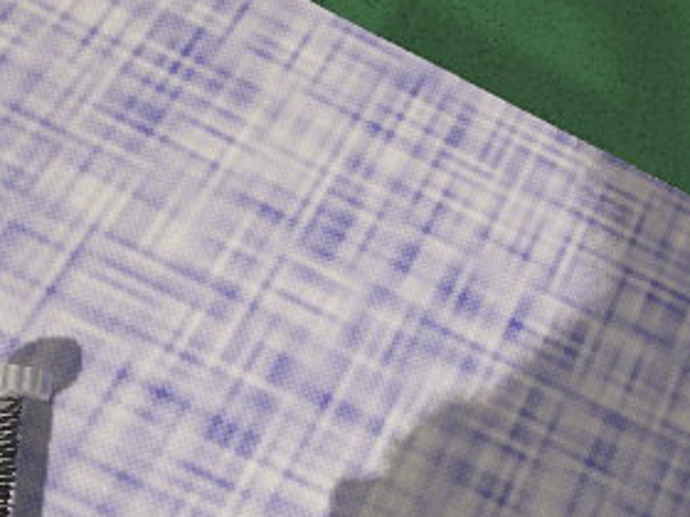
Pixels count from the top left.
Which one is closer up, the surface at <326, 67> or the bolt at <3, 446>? bolt at <3, 446>
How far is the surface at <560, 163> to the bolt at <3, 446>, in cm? 19.0
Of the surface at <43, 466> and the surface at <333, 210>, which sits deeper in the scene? surface at <333, 210>
